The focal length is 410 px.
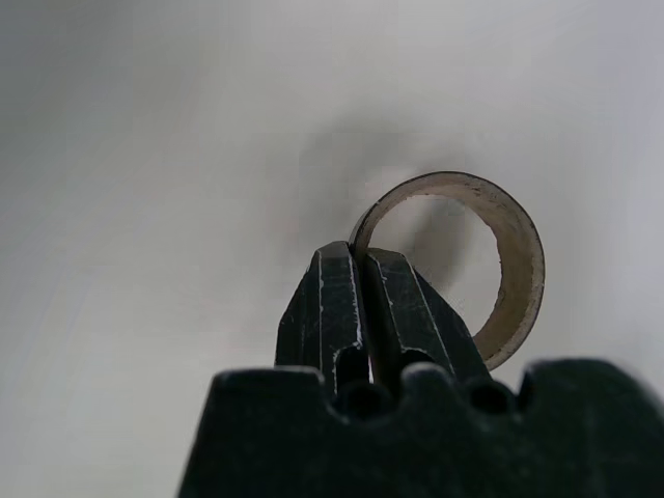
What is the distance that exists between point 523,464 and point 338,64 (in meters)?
0.106

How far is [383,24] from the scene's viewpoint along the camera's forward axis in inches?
4.65

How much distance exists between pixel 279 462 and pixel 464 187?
93 mm

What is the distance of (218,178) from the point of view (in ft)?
0.372

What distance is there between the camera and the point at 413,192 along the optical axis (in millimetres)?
114

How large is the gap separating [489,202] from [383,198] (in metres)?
0.032

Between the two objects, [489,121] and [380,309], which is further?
[489,121]

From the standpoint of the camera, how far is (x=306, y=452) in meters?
0.048

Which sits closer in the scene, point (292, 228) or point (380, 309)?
point (380, 309)

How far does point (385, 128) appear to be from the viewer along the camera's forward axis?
4.70 inches

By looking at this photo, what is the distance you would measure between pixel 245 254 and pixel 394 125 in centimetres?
5.7

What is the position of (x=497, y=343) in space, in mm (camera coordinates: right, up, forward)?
(46, -26, 110)

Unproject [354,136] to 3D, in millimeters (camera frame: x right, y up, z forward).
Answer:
(8, 32, 119)

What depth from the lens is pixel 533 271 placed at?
111mm

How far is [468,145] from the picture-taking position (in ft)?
0.396

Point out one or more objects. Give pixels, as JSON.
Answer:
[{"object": "tape ring", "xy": [488, 260]}]

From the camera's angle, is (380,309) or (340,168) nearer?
(380,309)

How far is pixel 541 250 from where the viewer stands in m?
0.112
